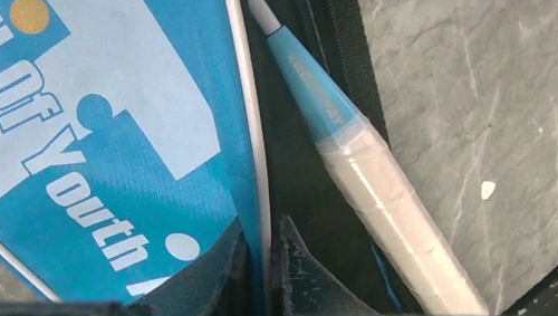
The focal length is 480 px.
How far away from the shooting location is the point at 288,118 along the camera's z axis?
21.4 centimetres

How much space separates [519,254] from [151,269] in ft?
0.667

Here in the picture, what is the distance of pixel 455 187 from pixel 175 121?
15.2 cm

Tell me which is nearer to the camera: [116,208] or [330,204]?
[116,208]

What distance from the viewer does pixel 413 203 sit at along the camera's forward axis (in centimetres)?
21.8

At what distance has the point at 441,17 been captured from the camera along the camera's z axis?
22.7 centimetres

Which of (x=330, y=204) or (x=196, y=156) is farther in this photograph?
(x=330, y=204)

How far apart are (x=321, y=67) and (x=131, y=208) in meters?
0.101

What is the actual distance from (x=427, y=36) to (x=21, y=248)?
0.197 metres

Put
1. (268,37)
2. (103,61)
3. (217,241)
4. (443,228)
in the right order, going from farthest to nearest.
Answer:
(443,228) > (268,37) > (103,61) > (217,241)

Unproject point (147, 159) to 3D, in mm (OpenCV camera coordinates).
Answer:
(-47, 0, 172)

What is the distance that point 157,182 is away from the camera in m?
0.174

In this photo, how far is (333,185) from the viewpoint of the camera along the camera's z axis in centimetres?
22.7

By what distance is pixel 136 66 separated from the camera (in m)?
0.166

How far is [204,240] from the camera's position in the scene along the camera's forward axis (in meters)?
0.178

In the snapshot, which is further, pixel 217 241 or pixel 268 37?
pixel 268 37

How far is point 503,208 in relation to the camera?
0.259 metres

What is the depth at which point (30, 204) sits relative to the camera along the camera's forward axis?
0.178 meters

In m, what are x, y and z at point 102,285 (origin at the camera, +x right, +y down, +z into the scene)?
(-0.068, 0.049, 0.186)

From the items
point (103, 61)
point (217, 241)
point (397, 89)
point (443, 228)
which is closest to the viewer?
point (217, 241)

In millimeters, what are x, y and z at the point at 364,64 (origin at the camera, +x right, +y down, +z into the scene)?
(39, -43, 221)

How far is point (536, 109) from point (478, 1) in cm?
6.8

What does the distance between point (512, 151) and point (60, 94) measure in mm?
218
